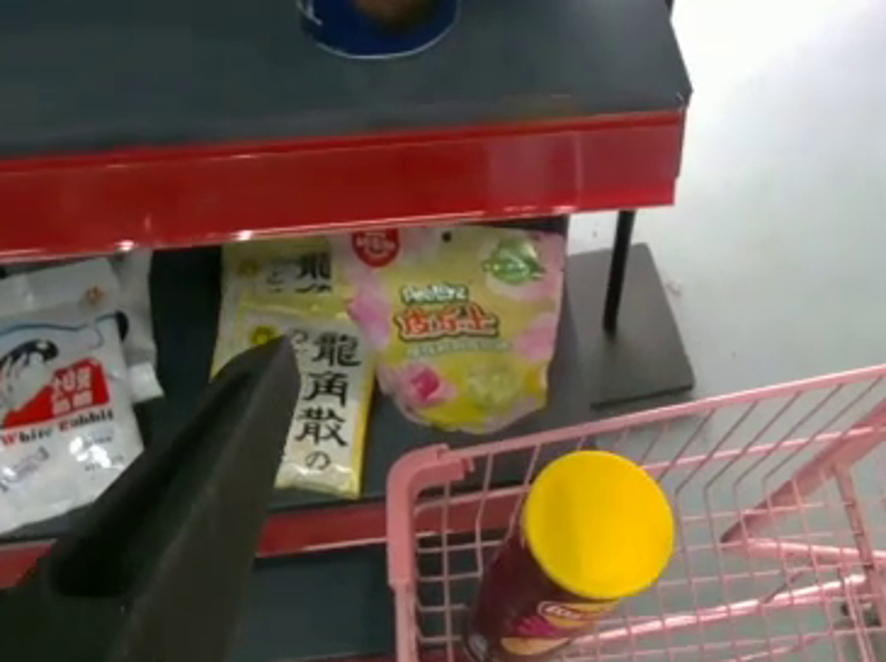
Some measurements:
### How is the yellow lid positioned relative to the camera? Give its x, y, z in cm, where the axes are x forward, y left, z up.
34.8, -2.9, -4.9

